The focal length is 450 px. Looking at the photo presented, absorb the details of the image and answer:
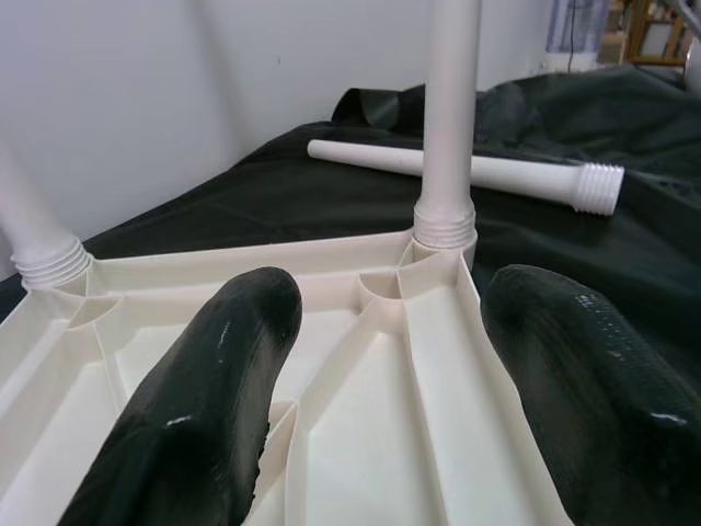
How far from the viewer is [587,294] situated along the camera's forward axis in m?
0.07

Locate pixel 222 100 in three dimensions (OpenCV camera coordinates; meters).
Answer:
(-0.189, -0.234, 0.645)

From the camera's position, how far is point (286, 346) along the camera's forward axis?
0.314 feet

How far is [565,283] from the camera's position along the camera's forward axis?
0.264 ft

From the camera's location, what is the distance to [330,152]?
60.3 centimetres

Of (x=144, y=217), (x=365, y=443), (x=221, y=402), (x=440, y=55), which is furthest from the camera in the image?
(x=144, y=217)

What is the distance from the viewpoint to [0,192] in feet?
0.93

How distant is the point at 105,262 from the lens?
33.5 cm

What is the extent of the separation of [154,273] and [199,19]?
1.326ft

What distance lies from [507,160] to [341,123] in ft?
1.16

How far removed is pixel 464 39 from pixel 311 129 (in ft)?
1.48

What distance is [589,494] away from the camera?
6.4 cm

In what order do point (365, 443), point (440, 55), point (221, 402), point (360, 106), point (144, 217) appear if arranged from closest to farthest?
point (221, 402) → point (365, 443) → point (440, 55) → point (144, 217) → point (360, 106)

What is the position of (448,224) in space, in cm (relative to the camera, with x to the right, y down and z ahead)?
(7.2, -2.7, 33.2)

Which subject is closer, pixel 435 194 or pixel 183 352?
pixel 183 352

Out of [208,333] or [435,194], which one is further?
[435,194]

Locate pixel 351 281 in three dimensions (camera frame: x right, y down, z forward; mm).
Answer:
(-1, 15, 323)

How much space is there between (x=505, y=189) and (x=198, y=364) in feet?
1.57

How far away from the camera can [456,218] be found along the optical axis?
1.081ft

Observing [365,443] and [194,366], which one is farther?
[365,443]

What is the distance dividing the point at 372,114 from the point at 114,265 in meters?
0.51

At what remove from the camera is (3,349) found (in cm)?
27.9

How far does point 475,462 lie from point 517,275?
0.449 ft
